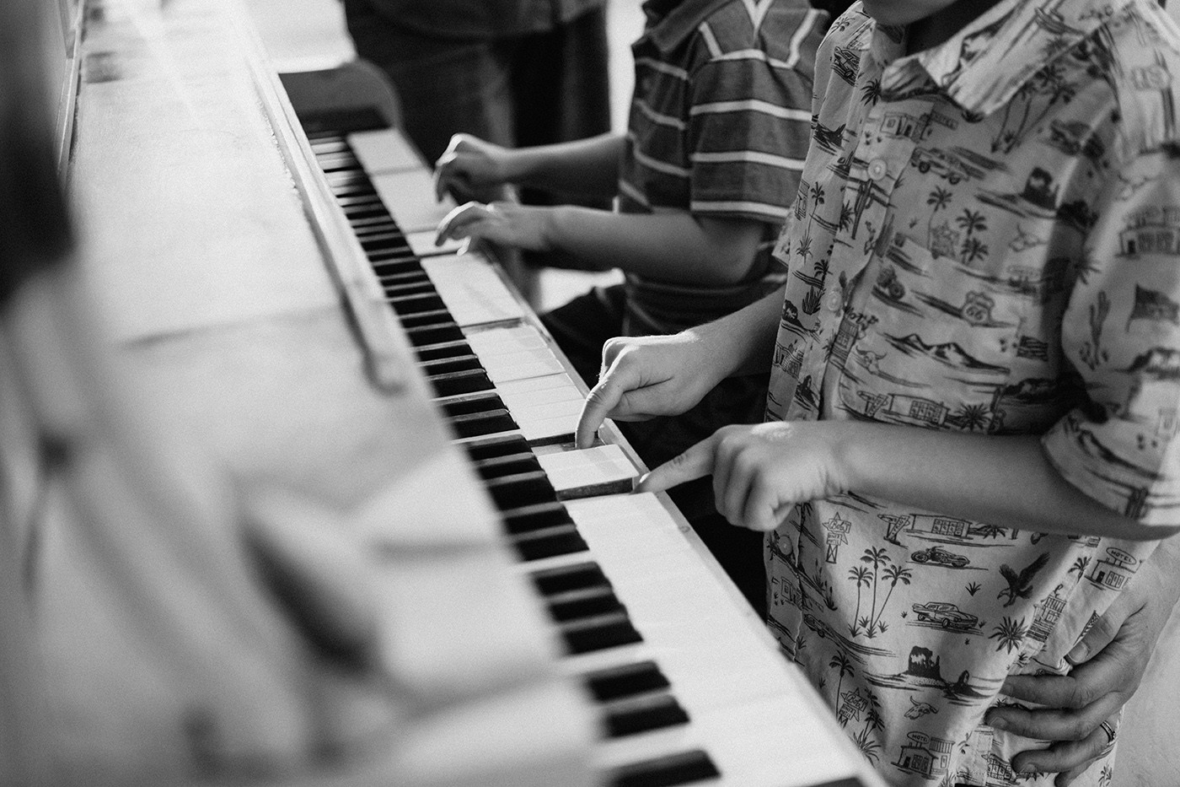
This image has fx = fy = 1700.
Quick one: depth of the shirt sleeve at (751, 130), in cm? Looks like 142.4 centimeters.
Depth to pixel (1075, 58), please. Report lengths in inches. That's 39.0 inches.
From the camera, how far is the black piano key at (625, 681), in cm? 94.1 centimeters from the camera.
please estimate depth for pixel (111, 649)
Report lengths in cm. Somewhere near 74.8 centimeters.
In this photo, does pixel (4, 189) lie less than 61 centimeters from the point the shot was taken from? Nope.
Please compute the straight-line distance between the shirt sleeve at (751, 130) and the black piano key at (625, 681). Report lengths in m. Close to 0.625 meters.
